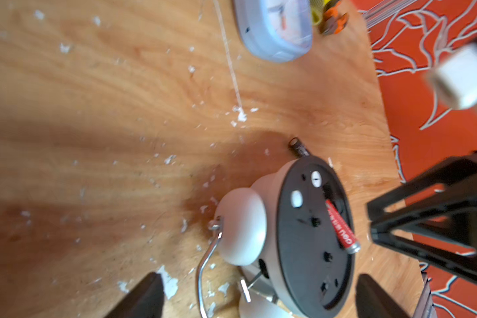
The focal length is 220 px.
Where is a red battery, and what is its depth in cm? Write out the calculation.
Location: (346, 236)
Endpoints: (326, 207), (356, 252)
Apparent size = √((356 - 326)² + (252 - 207)²) = 54 px
Physical size ≈ 4.9 cm
Depth = focal length × physical size / apparent size = 220 × 4.9 / 54 = 20.0 cm
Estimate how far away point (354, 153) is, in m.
0.404
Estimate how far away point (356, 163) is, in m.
0.402
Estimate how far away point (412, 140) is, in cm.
64.0
